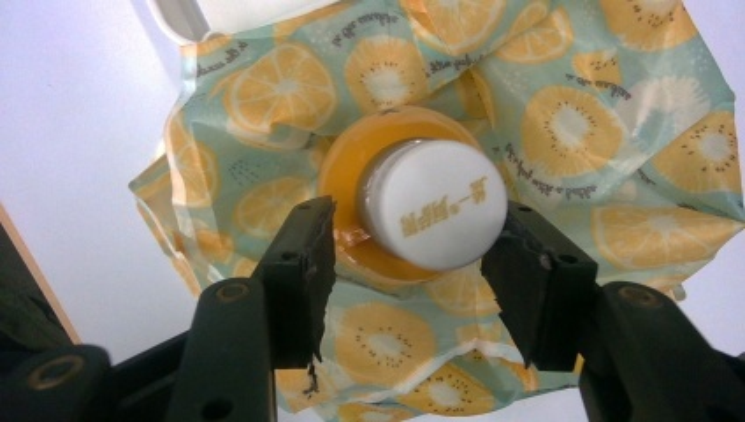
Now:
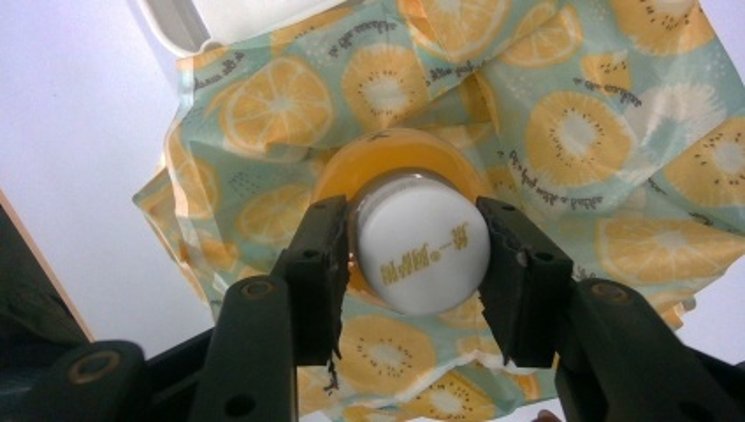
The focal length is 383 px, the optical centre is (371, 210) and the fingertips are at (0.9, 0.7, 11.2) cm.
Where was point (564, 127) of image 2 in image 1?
[559, 119]
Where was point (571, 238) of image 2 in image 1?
[568, 225]
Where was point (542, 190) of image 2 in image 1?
[537, 181]
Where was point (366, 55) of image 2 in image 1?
[368, 46]
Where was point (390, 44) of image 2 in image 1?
[392, 36]
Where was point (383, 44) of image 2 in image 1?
[385, 36]
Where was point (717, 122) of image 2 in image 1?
[702, 113]
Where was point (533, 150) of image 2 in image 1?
[528, 142]
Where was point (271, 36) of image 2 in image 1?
[274, 27]
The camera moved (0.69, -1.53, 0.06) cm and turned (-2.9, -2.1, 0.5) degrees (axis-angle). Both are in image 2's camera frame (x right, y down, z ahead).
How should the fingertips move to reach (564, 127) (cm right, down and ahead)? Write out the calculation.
In image 1: (559, 119)
Lens distortion: small
With the camera's turn undone = (559, 119) rotated by (2.9, 2.1, -0.5) degrees = (579, 95)
Disparity in y = 95 - 127 = -32 px
Pixels from centre = 95 - 210 = -115 px
Depth = (focal length * move down - pixels from centre * move ahead) / disparity = (383 * (-1.53) - (-115) * 0.06) / (-32) = (-585.99 - (-6.9)) / (-32) = -579.09 / (-32) = 18.1 cm
Right of the camera = (x - centre x) * depth / focal length = (564 - 371) * 18.1 / 383 = 9.1 cm
Down from the camera = (y - centre y) * depth / focal length = (127 - 210) * 18.1 / 383 = -3.9 cm
Offset = (right, down, depth) - fingertips = (9.1, -3.9, 18.1) - (0.9, 0.7, 11.2) = (8.2, -4.6, 6.9) cm
If I closed now, would that point be between the fingertips? no
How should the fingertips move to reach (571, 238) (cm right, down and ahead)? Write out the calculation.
In image 1: (568, 225)
Lens distortion: small
With the camera's turn undone = (568, 225) rotated by (2.9, 2.1, -0.5) degrees = (586, 204)
Disparity in y = 204 - 238 = -34 px
Pixels from centre = 204 - 210 = -6 px
Depth = (focal length * move down - pixels from centre * move ahead) / disparity = (383 * (-1.53) - (-6) * 0.06) / (-34) = (-585.99 - (-0.36)) / (-34) = -585.63 / (-34) = 17.2 cm
Right of the camera = (x - centre x) * depth / focal length = (571 - 371) * 17.2 / 383 = 9.0 cm
Down from the camera = (y - centre y) * depth / focal length = (238 - 210) * 17.2 / 383 = 1.3 cm
Offset = (right, down, depth) - fingertips = (9.0, 1.3, 17.2) - (0.9, 0.7, 11.2) = (8.1, 0.6, 6.0) cm
If I closed now, would that point be between the fingertips? no
